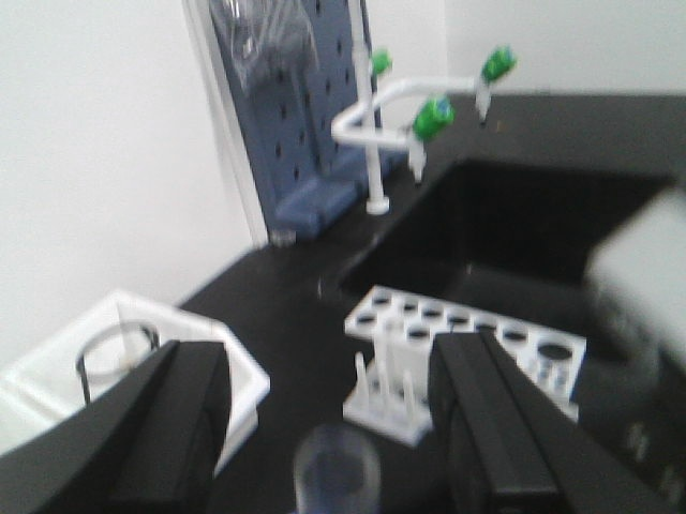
- From this vantage point, how far off is pixel (423, 314)? Give it in millimetres. A rough figure will do. Just the number.
= 552
- Pixel (411, 150) or pixel (561, 495): which one is farther away from the camera?
= pixel (411, 150)
- what is distance between pixel (169, 239) and pixel (280, 364)
Give it in millimetres. A rough figure will do. Just the number.
= 287
